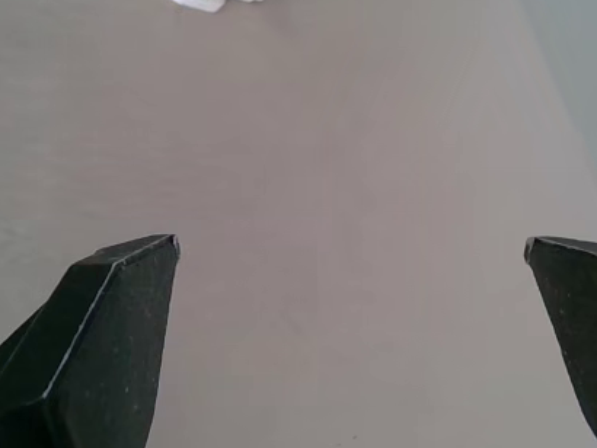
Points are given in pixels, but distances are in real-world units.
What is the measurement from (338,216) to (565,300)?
0.137 meters

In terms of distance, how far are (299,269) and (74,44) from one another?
0.340ft

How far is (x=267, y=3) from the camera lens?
239 millimetres

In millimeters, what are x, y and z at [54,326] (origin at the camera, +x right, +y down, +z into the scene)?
(-28, 12, 67)

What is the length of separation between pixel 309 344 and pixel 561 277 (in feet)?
0.367

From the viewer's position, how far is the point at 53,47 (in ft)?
0.568

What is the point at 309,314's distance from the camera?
197 millimetres

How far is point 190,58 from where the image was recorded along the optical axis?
204 millimetres

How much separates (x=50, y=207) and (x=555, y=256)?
0.129 meters

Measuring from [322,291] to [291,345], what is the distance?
0.026 m

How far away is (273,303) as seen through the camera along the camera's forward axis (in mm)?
189

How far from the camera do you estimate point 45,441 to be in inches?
2.40

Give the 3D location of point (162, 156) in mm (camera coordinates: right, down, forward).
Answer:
(-44, -22, 184)

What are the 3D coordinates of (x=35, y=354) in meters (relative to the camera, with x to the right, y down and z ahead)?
(-0.029, 0.014, 0.064)

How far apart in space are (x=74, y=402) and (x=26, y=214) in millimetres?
106

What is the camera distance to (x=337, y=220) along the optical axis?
0.729ft

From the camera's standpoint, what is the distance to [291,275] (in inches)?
7.85

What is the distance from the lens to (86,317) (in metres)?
0.068

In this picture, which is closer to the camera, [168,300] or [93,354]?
[93,354]
